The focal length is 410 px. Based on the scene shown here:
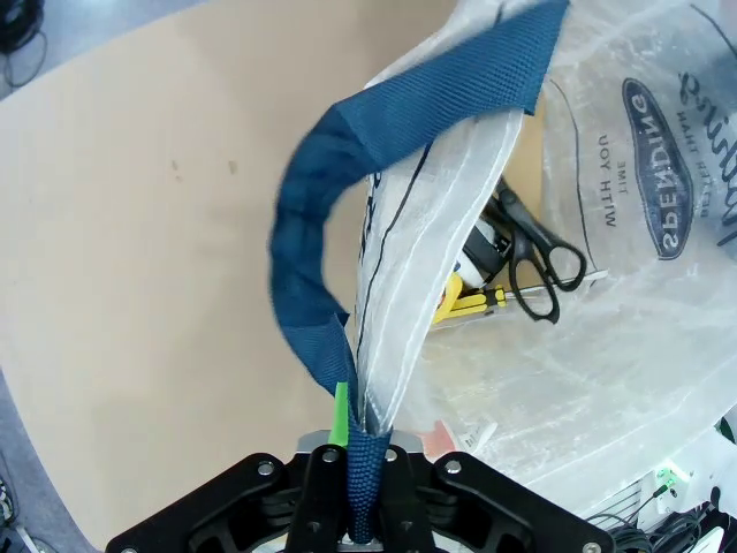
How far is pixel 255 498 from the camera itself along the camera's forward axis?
3.60 inches

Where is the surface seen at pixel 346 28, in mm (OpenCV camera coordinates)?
(-31, -275, 361)

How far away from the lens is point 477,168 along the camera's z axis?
11.0 cm

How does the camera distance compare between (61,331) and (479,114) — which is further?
(61,331)

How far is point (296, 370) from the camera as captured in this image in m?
0.409

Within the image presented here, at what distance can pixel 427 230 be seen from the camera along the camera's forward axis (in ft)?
0.386

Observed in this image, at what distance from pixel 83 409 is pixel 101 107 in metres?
0.335

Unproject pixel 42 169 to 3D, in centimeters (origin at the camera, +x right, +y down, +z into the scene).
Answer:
(-37.3, -14.4, 34.0)

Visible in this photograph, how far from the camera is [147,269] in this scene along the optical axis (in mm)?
376

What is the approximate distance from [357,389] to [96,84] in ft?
1.468

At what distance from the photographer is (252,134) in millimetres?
370

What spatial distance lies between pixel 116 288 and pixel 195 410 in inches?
6.02

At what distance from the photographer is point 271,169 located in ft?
1.240

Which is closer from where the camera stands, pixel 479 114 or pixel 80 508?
pixel 479 114

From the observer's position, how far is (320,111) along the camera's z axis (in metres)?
0.374

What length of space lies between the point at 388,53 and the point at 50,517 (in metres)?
2.207

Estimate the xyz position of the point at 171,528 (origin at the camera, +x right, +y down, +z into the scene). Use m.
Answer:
(-0.046, 0.051, 0.075)

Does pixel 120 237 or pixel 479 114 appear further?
pixel 120 237

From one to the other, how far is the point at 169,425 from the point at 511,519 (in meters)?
0.417

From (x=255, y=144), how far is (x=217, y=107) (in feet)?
0.189

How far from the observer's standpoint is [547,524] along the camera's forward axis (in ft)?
0.257
